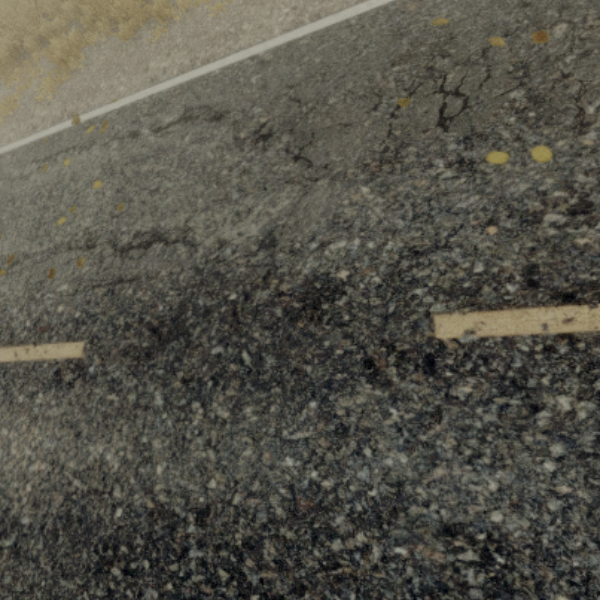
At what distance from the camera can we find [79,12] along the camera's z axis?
823cm

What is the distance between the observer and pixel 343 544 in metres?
3.20

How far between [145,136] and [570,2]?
4.41 m

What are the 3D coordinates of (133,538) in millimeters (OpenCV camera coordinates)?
(-1399, 1992, 3777)

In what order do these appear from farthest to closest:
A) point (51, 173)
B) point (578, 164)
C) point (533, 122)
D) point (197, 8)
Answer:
point (197, 8) > point (51, 173) > point (533, 122) > point (578, 164)

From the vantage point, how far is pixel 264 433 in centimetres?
368

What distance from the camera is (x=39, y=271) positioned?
219 inches

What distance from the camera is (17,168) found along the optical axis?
22.5 feet

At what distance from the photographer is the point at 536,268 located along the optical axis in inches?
135

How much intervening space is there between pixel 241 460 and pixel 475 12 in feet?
14.4

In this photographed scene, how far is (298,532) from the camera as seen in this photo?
131 inches

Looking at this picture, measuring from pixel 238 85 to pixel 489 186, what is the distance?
3159mm

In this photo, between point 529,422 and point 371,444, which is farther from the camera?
point 371,444

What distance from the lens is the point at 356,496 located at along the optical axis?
328 cm

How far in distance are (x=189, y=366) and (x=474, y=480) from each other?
238 cm

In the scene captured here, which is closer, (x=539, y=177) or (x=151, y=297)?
(x=539, y=177)

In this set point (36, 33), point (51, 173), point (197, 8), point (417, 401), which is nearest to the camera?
point (417, 401)

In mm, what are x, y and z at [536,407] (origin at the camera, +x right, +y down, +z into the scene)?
(1415, 660, 3107)

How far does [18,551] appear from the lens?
4170mm

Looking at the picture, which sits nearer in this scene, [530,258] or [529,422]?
[529,422]

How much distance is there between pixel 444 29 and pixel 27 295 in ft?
17.4

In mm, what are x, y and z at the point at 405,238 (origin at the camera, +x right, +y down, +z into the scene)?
(794, -469, 3865)

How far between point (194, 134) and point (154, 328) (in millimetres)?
2384
